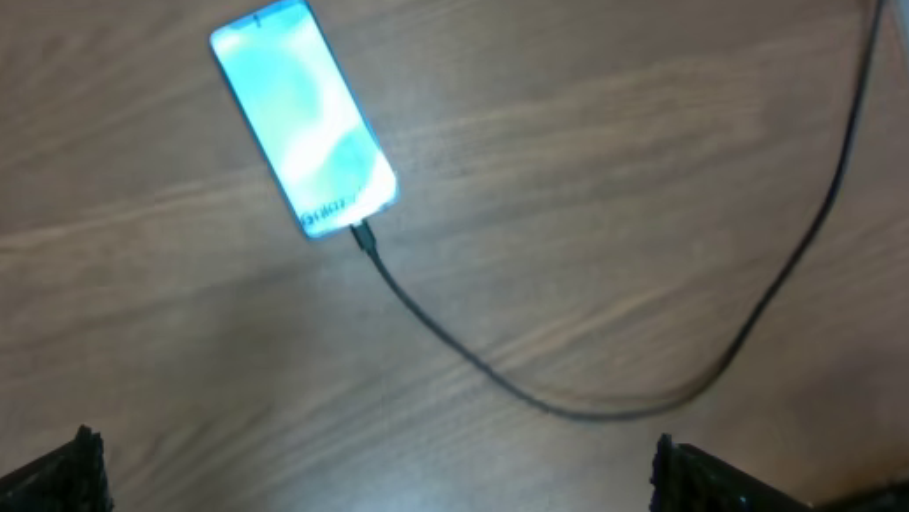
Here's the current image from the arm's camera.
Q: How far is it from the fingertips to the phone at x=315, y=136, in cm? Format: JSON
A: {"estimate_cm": 33.3}
